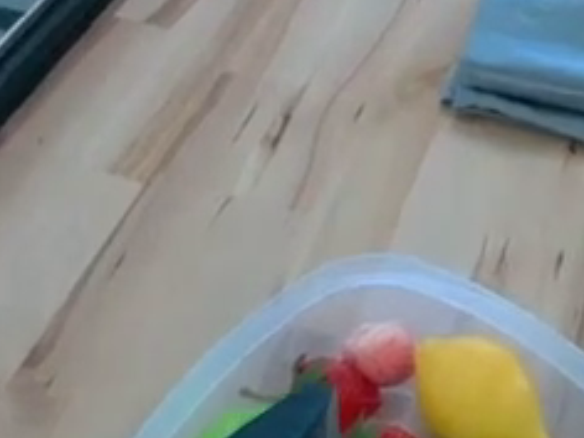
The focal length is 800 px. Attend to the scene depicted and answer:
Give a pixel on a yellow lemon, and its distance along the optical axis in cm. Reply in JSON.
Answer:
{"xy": [481, 397], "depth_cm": 28.4}

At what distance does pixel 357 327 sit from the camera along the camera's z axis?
1.059ft

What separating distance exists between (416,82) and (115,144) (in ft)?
0.558

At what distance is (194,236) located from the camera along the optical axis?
1.326ft

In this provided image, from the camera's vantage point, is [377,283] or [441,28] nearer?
[377,283]

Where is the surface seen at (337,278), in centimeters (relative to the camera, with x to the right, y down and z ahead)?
(1.9, 2.4, 32.6)

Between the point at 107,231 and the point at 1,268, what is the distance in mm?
52

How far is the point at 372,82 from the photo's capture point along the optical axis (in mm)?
464

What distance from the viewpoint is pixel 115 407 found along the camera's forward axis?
1.145 feet

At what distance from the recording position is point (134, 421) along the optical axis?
34.3 cm

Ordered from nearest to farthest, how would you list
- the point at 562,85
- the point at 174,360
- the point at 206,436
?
the point at 206,436 < the point at 174,360 < the point at 562,85

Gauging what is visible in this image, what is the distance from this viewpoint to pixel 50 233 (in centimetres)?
41.6

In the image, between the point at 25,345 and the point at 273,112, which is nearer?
the point at 25,345

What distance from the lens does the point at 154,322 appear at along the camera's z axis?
37.4 centimetres

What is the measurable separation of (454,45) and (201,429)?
0.942 feet

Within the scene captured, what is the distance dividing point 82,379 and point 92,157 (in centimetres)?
13.6

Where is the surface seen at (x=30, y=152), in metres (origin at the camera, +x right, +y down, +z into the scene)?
(-0.137, -0.035, 0.455)

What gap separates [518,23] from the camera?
448mm
